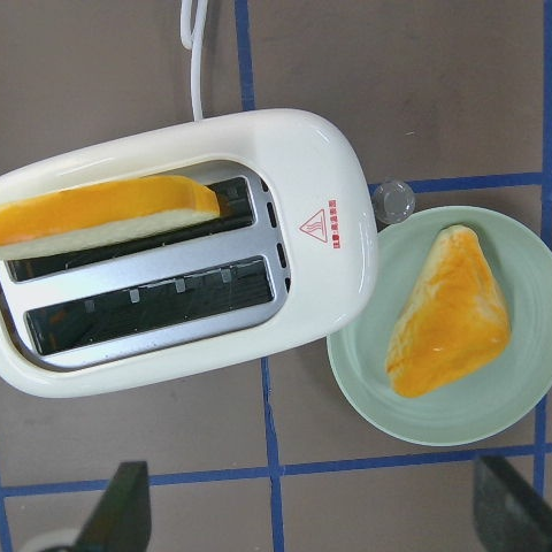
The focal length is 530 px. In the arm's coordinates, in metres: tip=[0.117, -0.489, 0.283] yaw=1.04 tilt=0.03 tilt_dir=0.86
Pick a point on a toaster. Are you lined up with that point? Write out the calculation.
Toaster: pixel (254, 282)
Going straight down, the gripper lands at: (283, 354)
Offset right in the picture ≈ -0.015 m
Offset up in the picture ≈ 0.036 m
Picture right, in the arm's axes = (cos(yaw), sin(yaw)) = (cos(1.04), sin(1.04)) = (0.506, 0.862)
Picture up, in the arm's axes = (-sin(yaw), cos(yaw)) = (-0.862, 0.506)
Move = offset right × picture right + offset up × picture up = -0.015 × (0.506, 0.862) + 0.036 × (-0.862, 0.506) = (-0.039, 0.005) m
Goal = tip + move = (0.117, -0.489) + (-0.039, 0.005) = (0.078, -0.484) m
Distance to move = √((-0.039)² + 0.005²) = 0.039 m
Lined up (within 0.02 m)? 0.039 ≥ 0.02, so no
